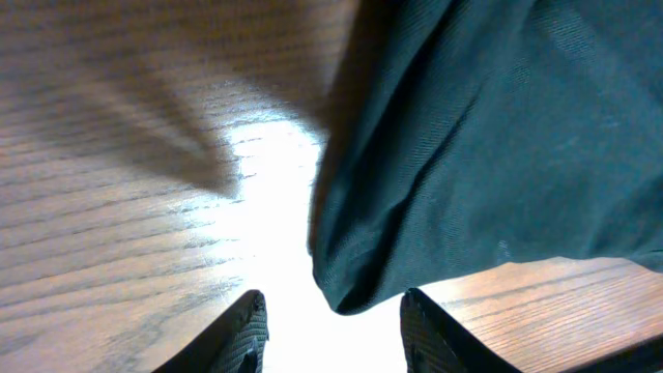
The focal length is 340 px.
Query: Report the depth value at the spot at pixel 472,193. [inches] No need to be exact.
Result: Roughly 5 in from the viewpoint.
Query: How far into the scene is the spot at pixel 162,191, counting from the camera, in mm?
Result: Close to 107 mm.
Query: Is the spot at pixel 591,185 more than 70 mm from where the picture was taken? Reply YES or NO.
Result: YES
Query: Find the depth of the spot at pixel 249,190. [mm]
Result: About 115 mm from the camera.
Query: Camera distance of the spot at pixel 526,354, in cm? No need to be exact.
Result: 23 cm or so.
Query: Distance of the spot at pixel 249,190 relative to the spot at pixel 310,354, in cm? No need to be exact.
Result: That's roughly 10 cm.
